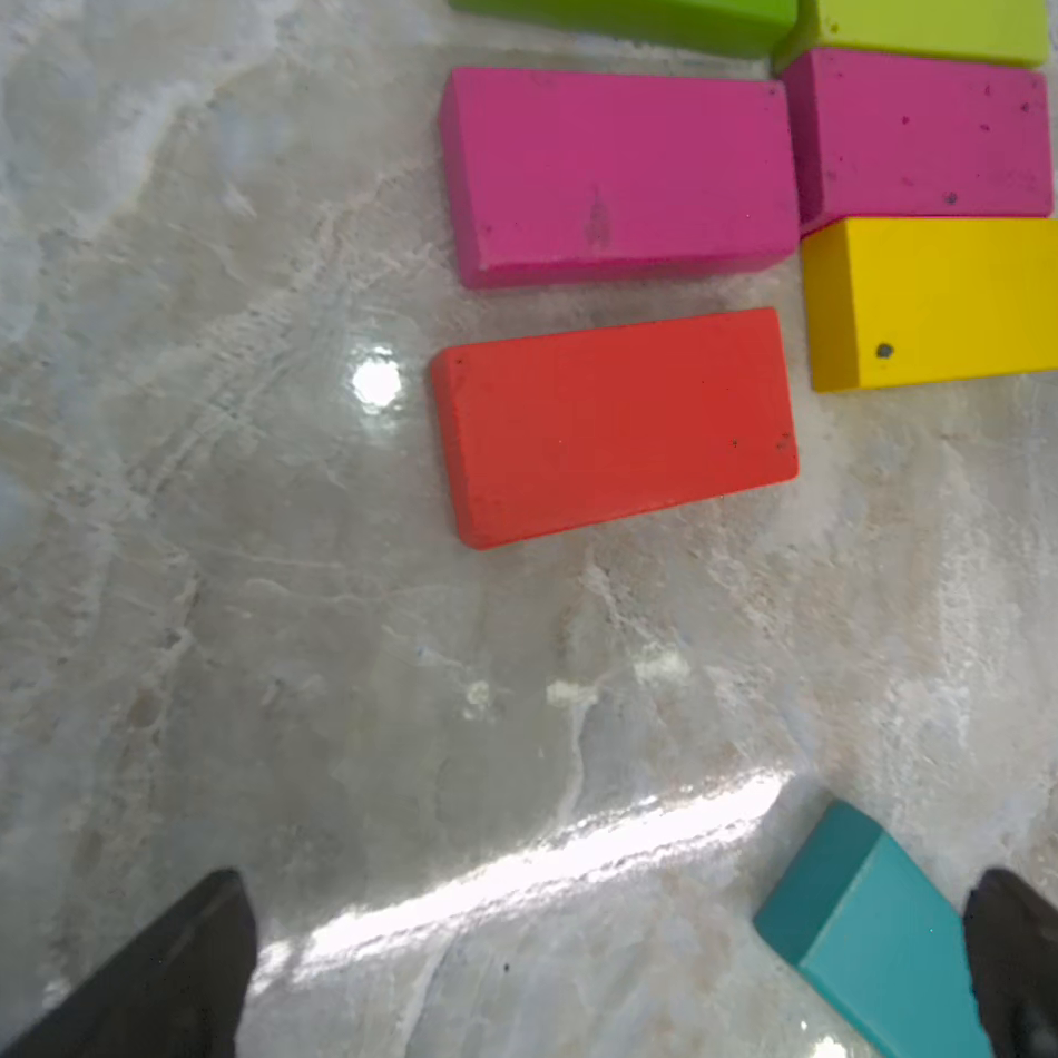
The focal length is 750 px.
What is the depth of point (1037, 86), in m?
0.156
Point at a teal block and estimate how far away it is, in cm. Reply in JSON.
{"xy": [856, 920], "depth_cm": 13.9}
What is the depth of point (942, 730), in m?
0.167
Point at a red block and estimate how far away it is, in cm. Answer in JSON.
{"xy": [604, 423], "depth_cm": 12.2}
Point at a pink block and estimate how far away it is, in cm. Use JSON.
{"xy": [604, 173], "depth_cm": 12.1}
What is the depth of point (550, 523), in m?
0.118
